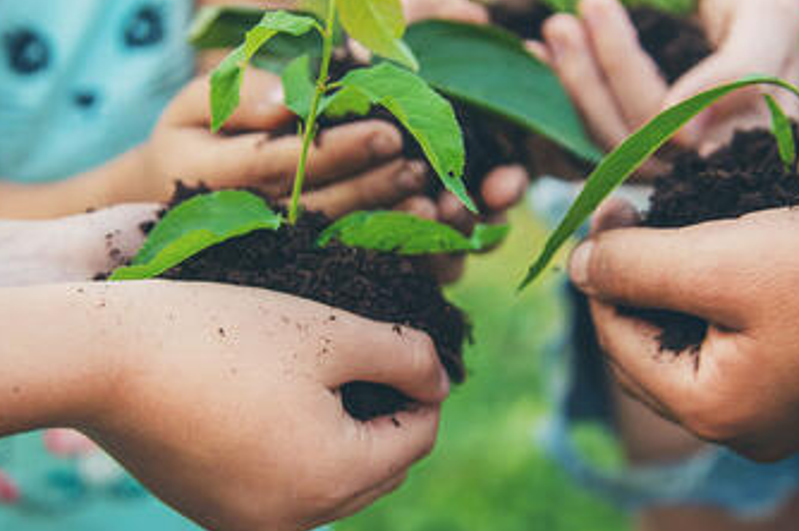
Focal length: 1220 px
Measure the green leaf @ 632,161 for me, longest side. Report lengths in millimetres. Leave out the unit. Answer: 87
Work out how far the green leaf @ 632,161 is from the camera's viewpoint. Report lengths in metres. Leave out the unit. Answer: 0.330
